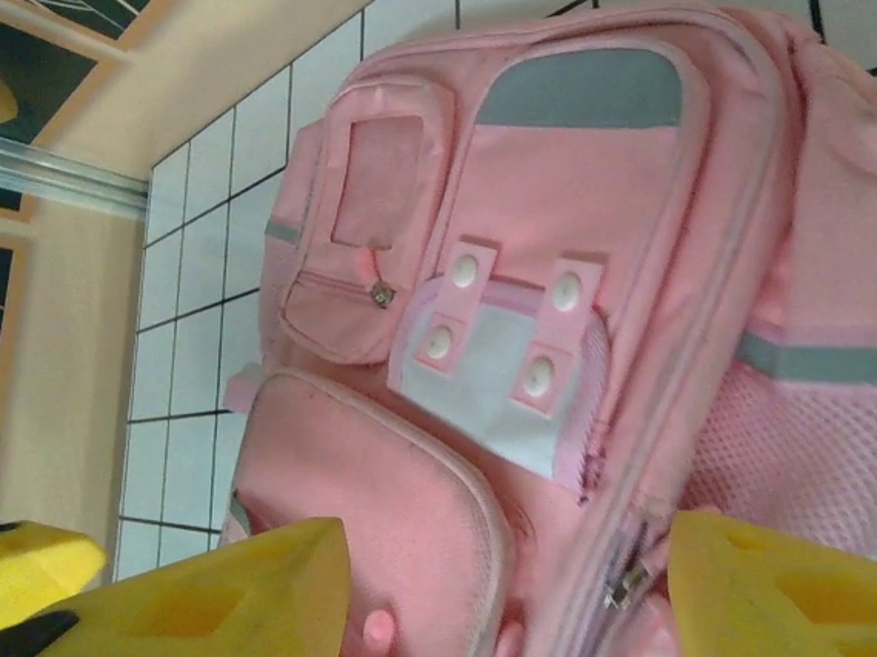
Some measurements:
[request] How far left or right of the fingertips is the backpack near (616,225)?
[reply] 0.04 m right.
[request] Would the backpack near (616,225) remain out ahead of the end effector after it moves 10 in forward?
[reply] No.
